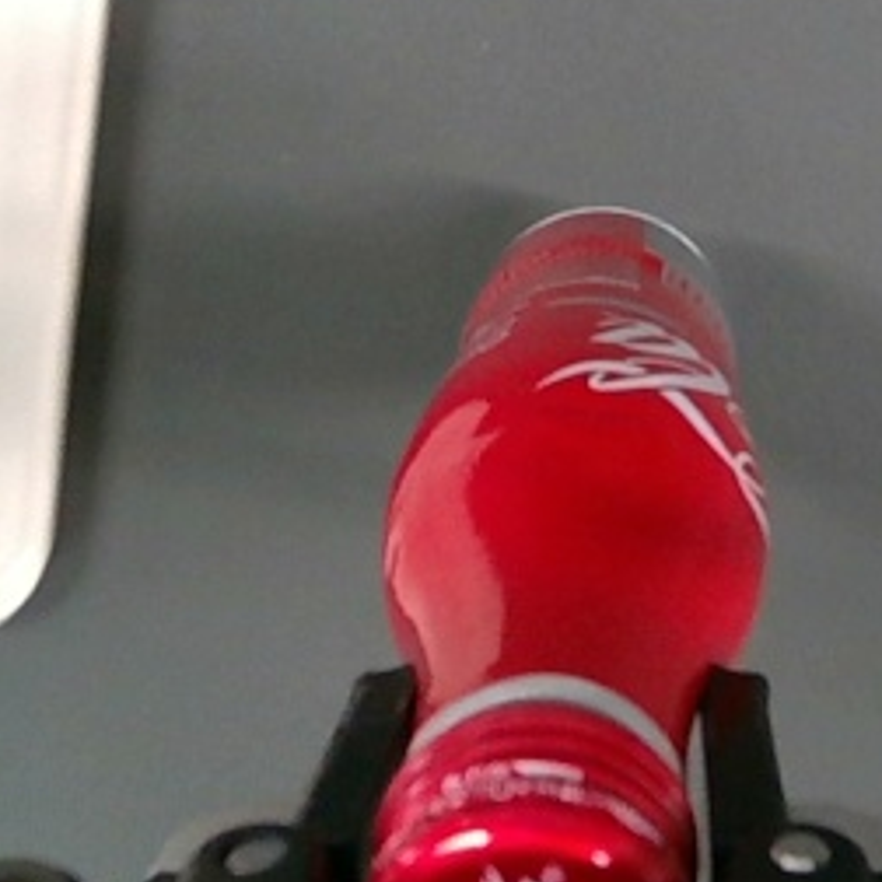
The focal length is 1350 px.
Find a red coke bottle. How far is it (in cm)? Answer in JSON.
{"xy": [579, 519], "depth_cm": 16.0}
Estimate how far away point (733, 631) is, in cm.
16.6
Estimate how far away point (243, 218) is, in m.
0.341
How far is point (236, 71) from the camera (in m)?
0.331
